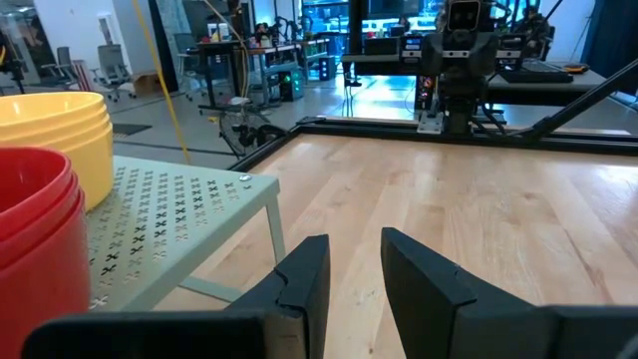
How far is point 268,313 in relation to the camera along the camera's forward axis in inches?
1.43

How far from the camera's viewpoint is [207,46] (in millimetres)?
3538

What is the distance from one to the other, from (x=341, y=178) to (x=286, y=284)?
49.1 cm

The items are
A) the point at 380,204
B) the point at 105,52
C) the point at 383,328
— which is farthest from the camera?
the point at 105,52

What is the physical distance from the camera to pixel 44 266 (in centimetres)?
9.8

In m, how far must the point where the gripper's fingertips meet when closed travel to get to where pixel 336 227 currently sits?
0.313

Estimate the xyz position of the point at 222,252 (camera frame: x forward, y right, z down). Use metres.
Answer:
(0.389, -0.119, 0.085)

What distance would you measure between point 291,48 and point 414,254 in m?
4.483

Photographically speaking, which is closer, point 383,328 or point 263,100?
point 383,328

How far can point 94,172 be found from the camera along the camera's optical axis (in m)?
0.209

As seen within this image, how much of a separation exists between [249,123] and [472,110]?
6.789 ft

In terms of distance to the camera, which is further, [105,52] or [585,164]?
[105,52]

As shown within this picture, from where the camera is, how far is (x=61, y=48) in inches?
163.11

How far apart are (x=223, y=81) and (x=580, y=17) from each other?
400.1 cm

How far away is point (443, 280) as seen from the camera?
2.68 inches

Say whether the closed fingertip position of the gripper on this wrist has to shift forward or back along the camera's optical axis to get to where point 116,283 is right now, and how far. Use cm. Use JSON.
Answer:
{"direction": "forward", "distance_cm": 4.2}

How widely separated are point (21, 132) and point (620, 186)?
67.7 cm

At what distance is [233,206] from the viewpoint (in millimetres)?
211

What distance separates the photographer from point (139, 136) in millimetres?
3580

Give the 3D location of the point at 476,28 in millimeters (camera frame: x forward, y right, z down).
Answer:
(480, 231, -231)

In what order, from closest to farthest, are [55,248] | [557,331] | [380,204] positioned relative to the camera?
[557,331]
[55,248]
[380,204]

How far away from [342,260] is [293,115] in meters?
3.275

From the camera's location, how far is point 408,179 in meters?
0.542

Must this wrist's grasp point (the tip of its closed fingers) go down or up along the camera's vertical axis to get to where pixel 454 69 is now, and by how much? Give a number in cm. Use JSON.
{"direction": "up", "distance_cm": 19.4}

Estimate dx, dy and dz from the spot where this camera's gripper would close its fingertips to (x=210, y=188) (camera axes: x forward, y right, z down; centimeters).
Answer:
(12.8, -9.2, -1.4)

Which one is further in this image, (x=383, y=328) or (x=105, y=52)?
(x=105, y=52)

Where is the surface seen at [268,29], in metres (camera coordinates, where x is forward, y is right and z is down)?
(3.899, -0.644, -1.856)
